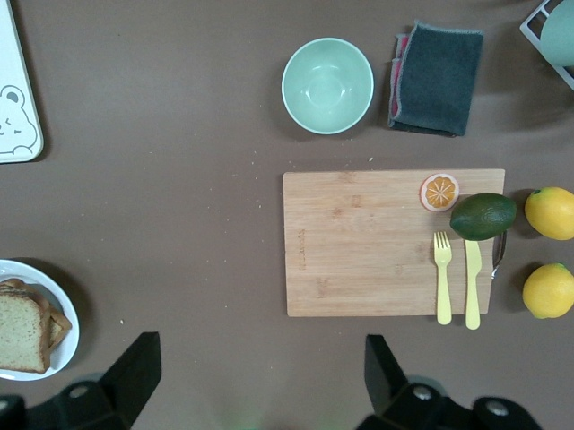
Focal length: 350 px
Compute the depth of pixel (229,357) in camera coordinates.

approximately 61.6 cm

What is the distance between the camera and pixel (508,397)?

approximately 61.4 cm

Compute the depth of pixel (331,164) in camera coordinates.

approximately 52.8 cm

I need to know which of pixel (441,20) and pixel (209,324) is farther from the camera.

pixel (209,324)

